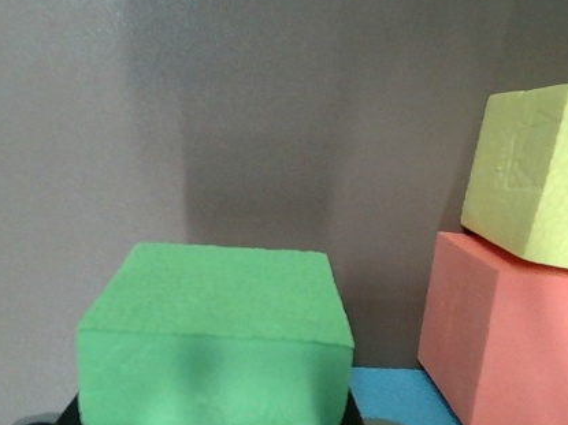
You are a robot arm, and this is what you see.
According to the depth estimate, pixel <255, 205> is 23.1 cm from the camera.
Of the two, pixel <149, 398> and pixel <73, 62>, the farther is pixel <73, 62>.
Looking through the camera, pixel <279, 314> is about 12.4 cm away.
